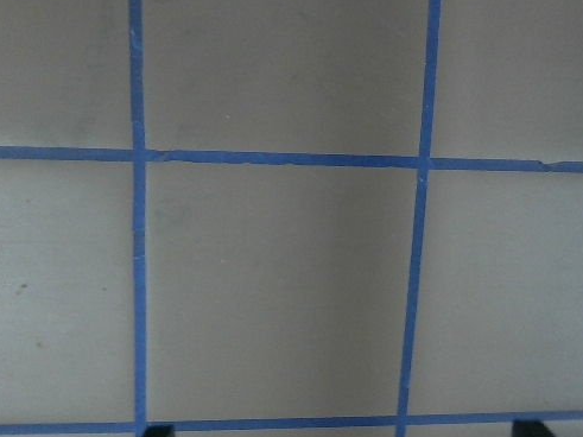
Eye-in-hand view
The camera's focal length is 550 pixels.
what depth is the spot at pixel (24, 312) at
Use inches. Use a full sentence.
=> The distance between the lens and the spot at pixel (24, 312) is 18.2 inches.
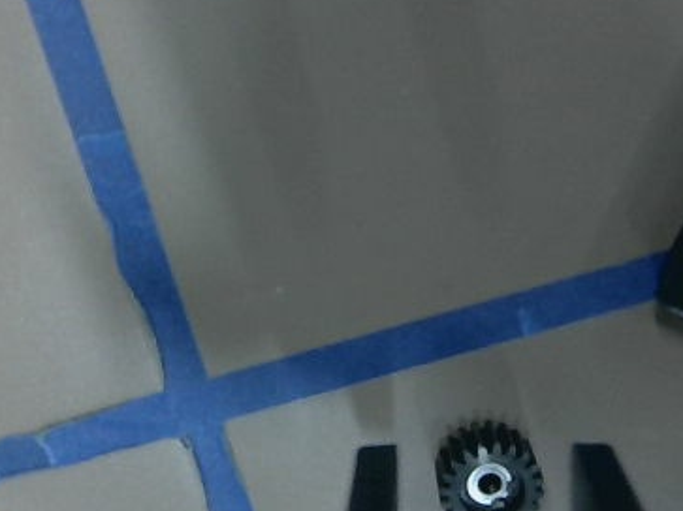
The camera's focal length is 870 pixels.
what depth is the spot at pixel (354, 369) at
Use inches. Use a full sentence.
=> The distance between the lens and the spot at pixel (354, 369) is 7.5 inches.
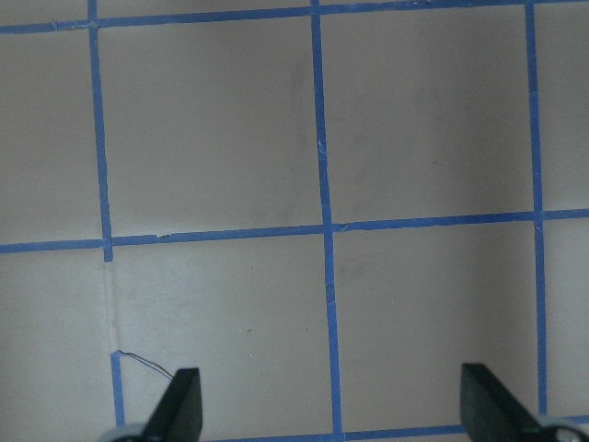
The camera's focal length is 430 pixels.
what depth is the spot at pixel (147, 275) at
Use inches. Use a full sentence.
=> The distance between the lens and the spot at pixel (147, 275) is 18.8 inches.
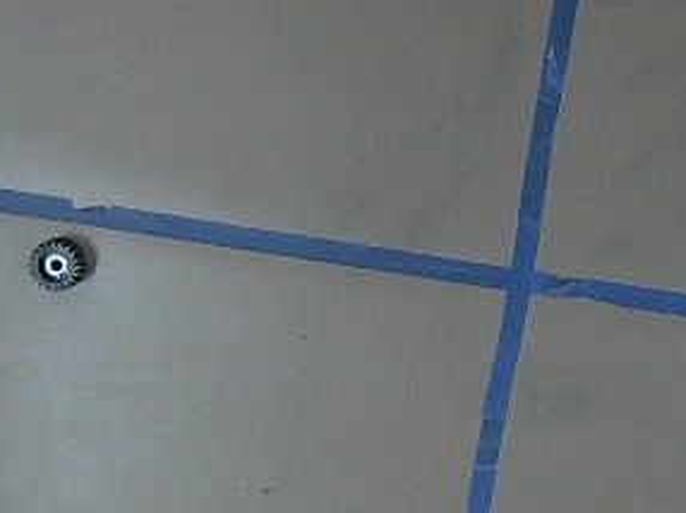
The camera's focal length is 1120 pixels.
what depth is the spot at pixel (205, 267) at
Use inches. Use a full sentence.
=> The distance between the lens and the spot at pixel (205, 267) is 18.9 inches.
